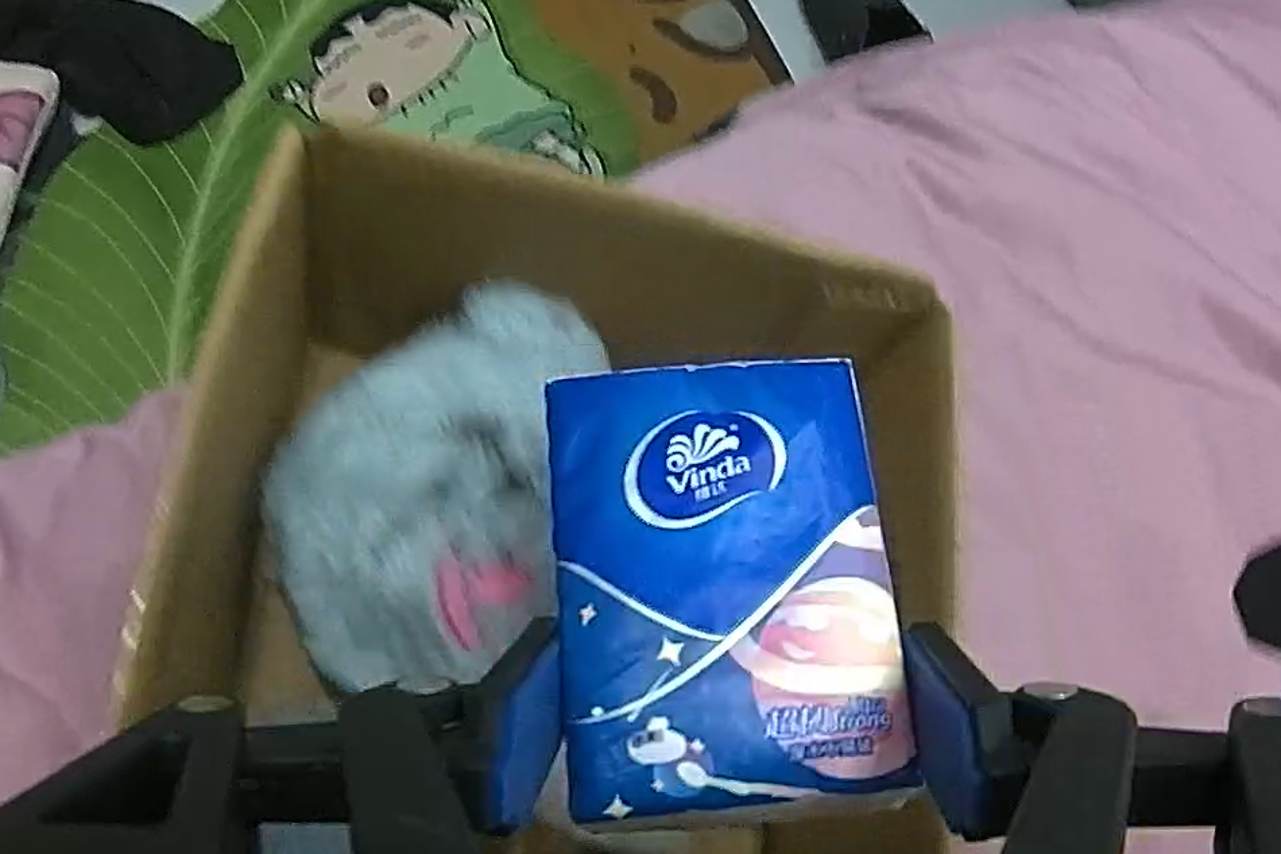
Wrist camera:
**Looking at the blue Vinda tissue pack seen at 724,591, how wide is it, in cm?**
About 4.6cm, judging by the image.

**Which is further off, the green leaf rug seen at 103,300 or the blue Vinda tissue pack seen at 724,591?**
The green leaf rug lies farther out.

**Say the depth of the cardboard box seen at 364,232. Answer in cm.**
It's 21.4cm away.

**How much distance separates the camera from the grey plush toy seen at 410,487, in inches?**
About 7.5in from the camera.

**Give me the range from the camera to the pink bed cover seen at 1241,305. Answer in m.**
Depth: 0.363m.

